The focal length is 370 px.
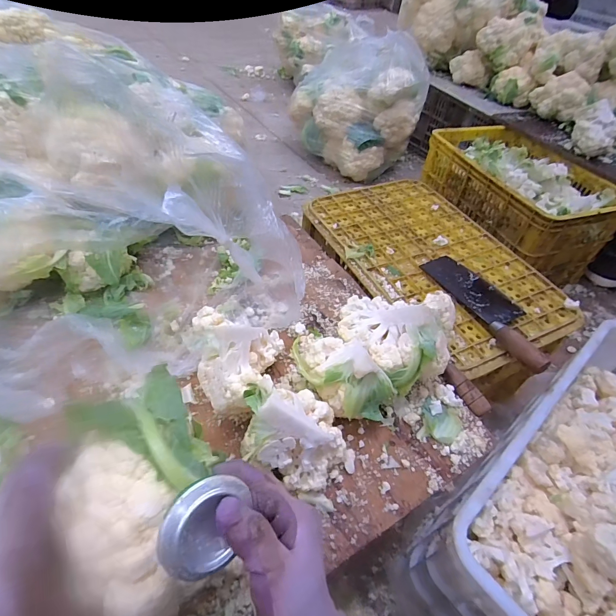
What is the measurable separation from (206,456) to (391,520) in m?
0.236

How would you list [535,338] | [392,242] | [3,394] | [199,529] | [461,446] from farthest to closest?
1. [392,242]
2. [535,338]
3. [461,446]
4. [3,394]
5. [199,529]

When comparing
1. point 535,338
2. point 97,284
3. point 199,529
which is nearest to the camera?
point 199,529

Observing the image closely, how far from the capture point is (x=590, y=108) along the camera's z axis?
1.321 meters

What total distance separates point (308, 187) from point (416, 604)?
1320 millimetres

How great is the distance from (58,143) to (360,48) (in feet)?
4.553

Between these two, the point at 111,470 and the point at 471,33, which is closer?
the point at 111,470

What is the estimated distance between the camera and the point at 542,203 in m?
1.077

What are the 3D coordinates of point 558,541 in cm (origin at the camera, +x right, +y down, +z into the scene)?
(30.5, 28.5, 45.2)

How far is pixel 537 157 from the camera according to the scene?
1298mm

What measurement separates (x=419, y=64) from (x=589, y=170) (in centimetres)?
71.7

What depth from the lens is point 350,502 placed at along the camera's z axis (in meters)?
0.418

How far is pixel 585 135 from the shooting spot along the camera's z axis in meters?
1.262

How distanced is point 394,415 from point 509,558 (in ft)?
0.647

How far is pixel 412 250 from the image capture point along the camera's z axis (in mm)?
751

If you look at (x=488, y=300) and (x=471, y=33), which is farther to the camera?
(x=471, y=33)

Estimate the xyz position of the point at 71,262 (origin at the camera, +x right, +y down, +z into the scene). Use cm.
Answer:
(-34.6, -6.7, 54.1)

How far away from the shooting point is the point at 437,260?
0.726 m

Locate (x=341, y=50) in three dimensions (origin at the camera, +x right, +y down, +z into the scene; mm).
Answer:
(136, -1063, 1528)

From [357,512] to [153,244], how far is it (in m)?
0.558

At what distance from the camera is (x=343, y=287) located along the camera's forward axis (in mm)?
643

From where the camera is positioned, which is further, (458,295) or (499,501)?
(458,295)

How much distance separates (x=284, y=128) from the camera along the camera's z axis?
1.890 metres
